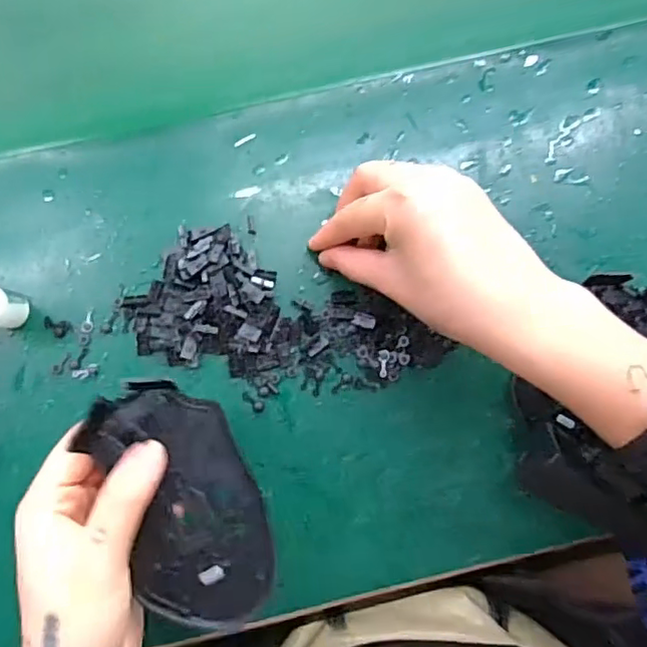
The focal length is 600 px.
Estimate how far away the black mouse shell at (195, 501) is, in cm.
27.7
